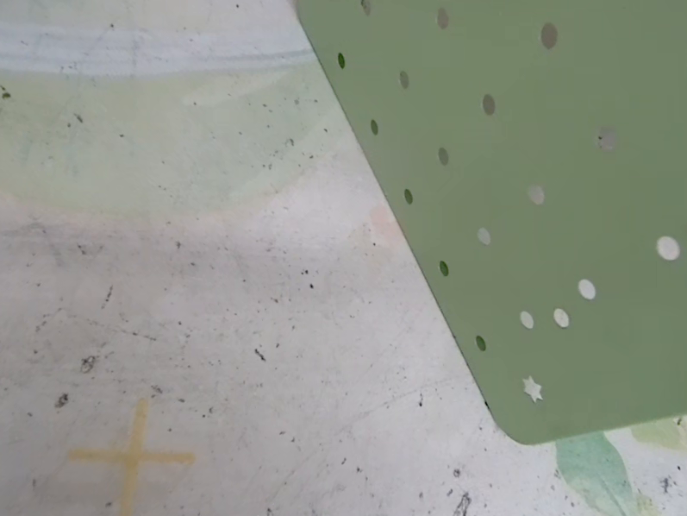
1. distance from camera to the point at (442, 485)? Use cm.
Estimated at 20.6 centimetres.
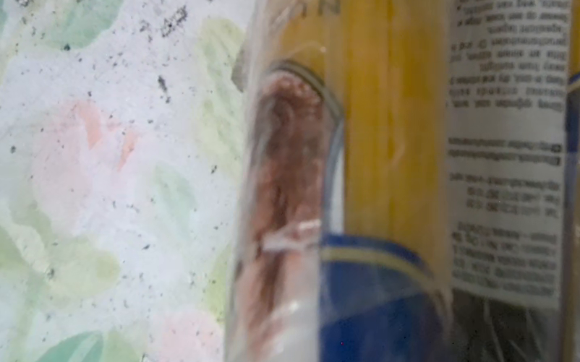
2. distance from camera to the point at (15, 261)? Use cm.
Estimated at 18.9 centimetres.
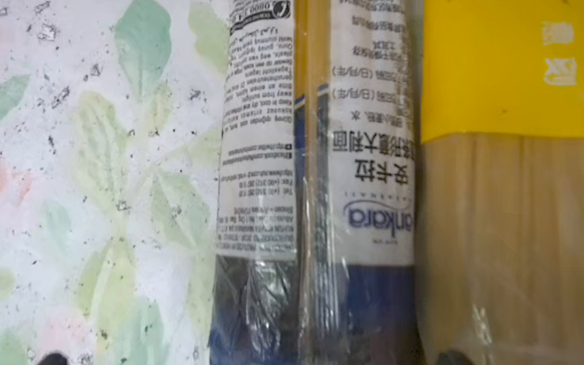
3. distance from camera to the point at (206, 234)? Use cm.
Estimated at 19.4 centimetres.
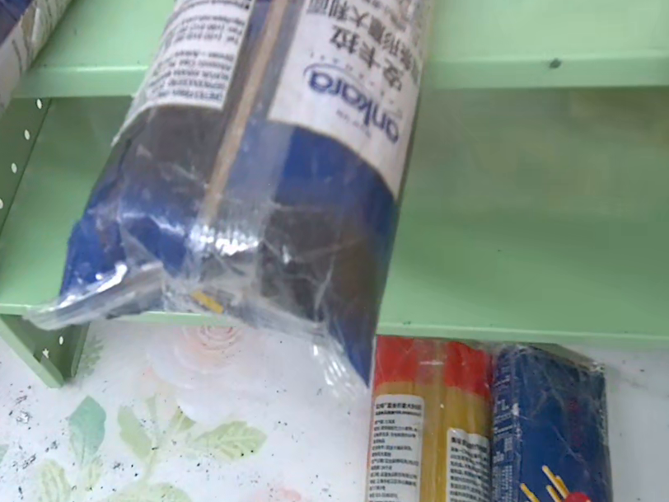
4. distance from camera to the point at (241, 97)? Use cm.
Estimated at 13.2 centimetres.
